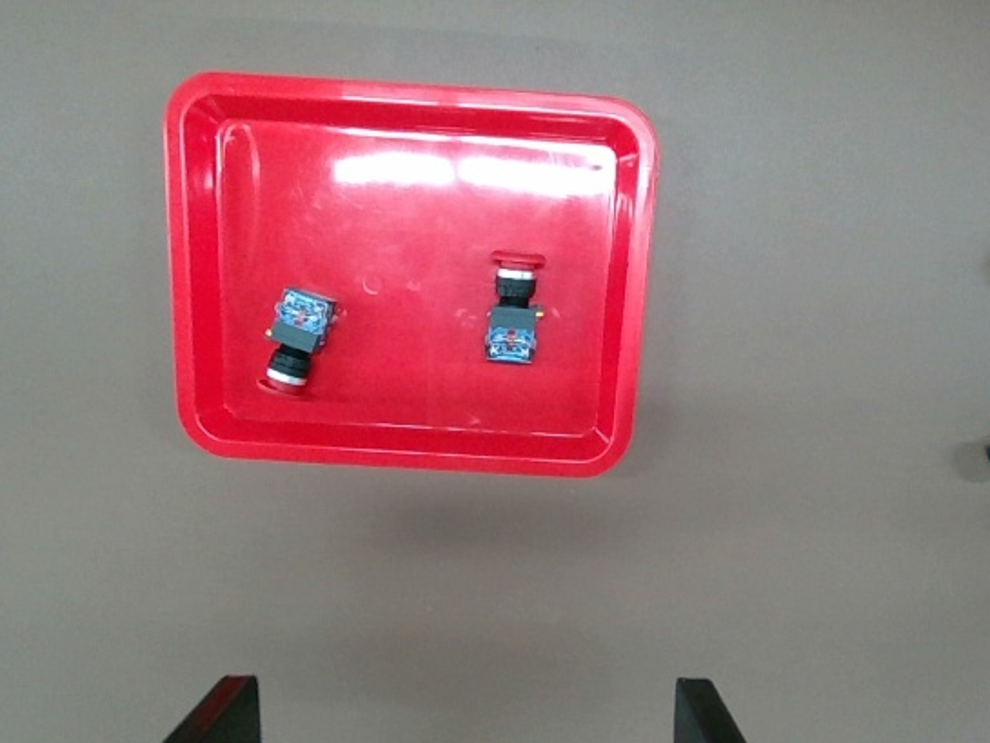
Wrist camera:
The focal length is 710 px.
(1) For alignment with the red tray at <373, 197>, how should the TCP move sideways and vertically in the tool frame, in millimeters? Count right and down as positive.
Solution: [-92, -198]
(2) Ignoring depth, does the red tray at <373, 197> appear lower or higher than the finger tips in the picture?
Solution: higher
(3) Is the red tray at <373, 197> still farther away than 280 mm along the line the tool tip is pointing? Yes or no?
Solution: yes
